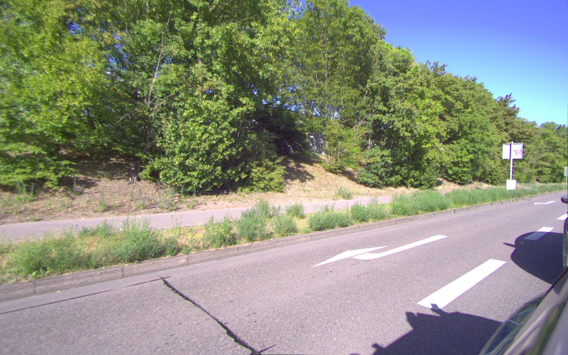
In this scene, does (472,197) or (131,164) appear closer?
(131,164)

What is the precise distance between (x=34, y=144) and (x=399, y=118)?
16.1 metres

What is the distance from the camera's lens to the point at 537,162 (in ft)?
171

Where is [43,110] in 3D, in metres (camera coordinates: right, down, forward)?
(-6.41, -1.66, 7.97)

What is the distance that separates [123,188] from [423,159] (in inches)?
776

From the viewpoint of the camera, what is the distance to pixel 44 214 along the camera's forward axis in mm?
7272

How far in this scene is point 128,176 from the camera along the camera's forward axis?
1024 cm

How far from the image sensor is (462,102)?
27.1 meters

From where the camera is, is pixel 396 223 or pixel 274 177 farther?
pixel 274 177

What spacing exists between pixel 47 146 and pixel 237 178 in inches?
246

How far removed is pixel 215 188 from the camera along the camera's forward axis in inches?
461

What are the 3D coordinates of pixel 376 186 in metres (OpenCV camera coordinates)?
(6.01, 0.77, 18.41)

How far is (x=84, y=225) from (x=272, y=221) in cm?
440

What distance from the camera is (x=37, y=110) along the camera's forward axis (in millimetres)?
8756

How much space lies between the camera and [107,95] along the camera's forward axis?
950 cm

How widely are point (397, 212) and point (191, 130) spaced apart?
24.7 feet

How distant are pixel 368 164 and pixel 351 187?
3.10 meters

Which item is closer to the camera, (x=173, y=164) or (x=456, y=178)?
(x=173, y=164)

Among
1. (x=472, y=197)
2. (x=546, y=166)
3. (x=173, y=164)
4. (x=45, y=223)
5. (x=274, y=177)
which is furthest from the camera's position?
(x=546, y=166)

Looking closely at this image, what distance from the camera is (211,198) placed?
34.9ft

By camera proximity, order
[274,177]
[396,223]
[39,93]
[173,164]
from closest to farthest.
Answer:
[39,93] → [396,223] → [173,164] → [274,177]

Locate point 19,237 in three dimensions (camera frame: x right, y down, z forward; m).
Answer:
(-4.50, 1.05, 5.07)

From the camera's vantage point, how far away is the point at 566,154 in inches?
2189
